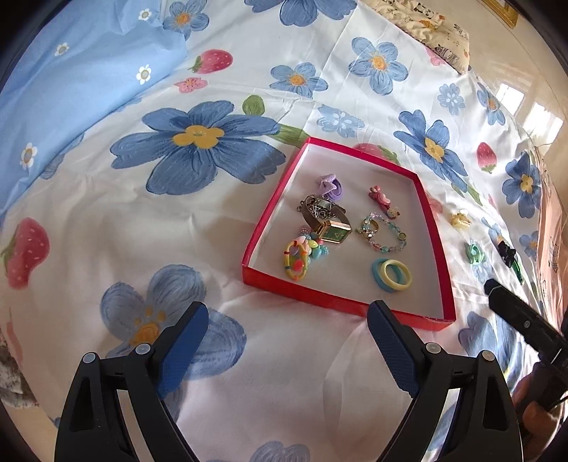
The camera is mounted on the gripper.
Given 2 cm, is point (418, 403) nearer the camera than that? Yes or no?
no
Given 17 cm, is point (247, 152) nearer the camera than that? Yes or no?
no
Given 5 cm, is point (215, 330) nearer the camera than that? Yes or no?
no
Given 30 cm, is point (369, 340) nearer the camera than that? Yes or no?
yes
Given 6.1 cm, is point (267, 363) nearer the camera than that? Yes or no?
no
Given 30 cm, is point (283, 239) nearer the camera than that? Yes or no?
yes
